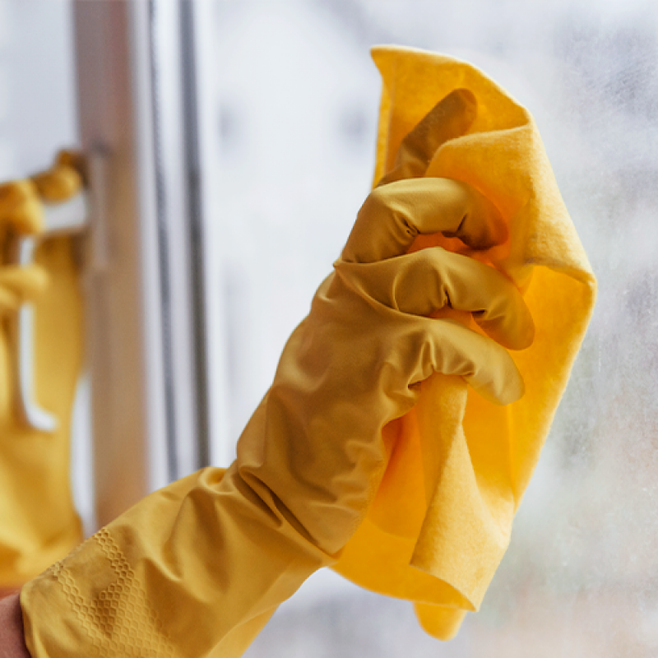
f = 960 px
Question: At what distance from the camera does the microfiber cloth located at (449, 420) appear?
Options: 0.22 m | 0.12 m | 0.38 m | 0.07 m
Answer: 0.38 m

